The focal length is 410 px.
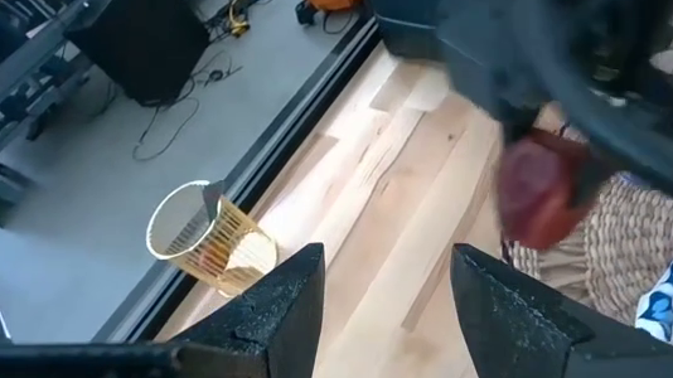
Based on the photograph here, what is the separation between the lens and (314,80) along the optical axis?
1874mm

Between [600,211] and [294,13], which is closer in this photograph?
[600,211]

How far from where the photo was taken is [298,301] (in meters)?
0.074

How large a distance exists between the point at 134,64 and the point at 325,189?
6.631 ft

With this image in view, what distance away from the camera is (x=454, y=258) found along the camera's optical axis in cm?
10.1

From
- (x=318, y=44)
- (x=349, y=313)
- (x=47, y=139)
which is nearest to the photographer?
(x=349, y=313)

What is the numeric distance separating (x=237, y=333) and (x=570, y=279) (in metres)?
0.310

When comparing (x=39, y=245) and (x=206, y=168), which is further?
(x=39, y=245)

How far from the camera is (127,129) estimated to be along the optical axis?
7.567ft

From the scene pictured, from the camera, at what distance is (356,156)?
46.4 cm

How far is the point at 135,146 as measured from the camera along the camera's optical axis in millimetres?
2182

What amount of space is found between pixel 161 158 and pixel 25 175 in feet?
3.837

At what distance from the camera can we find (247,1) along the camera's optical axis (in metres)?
2.524

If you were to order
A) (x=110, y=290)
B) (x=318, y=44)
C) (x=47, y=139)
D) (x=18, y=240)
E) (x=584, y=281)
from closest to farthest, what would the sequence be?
(x=584, y=281), (x=110, y=290), (x=318, y=44), (x=18, y=240), (x=47, y=139)

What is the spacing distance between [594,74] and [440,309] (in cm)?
23.3

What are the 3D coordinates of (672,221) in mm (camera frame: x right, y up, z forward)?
(252, -24, 293)

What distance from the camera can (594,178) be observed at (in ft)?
0.725

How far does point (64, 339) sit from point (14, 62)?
1.585 metres

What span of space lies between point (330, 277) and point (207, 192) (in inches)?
5.56

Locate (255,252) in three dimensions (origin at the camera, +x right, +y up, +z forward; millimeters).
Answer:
(-81, -64, 414)

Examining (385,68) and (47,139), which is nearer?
(385,68)

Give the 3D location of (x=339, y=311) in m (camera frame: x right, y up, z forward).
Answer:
(0.003, -0.112, 0.371)

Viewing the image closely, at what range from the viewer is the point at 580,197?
0.233m
